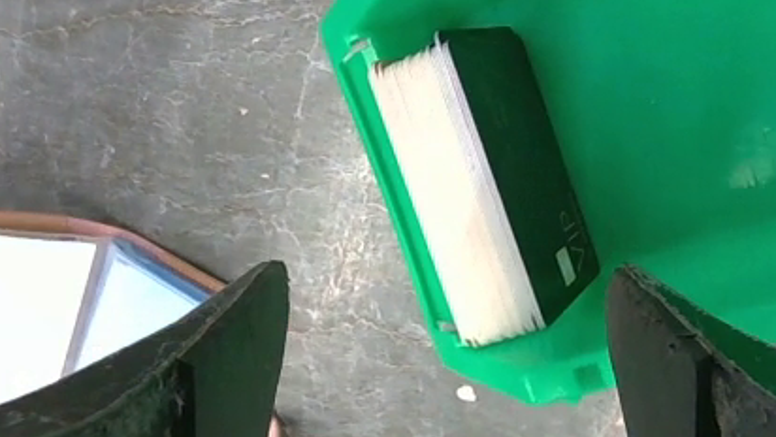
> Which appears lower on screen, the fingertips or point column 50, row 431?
point column 50, row 431
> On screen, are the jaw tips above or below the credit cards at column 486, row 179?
below
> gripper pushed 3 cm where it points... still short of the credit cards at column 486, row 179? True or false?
true
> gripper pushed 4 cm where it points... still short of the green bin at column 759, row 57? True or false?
true
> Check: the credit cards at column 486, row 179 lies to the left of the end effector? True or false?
false
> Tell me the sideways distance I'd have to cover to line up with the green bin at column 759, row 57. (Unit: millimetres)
right 100
